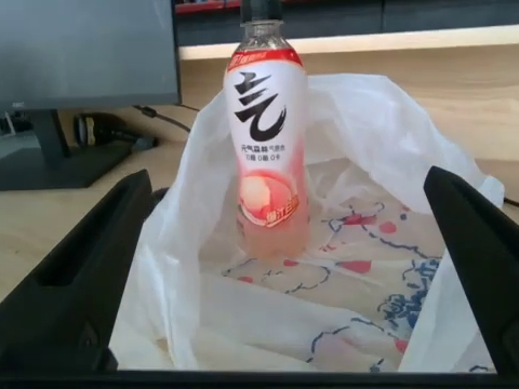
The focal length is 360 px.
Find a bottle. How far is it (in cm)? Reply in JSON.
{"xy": [264, 82], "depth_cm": 26.3}
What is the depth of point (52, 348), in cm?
6.3
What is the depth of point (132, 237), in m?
0.104
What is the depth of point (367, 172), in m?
0.385
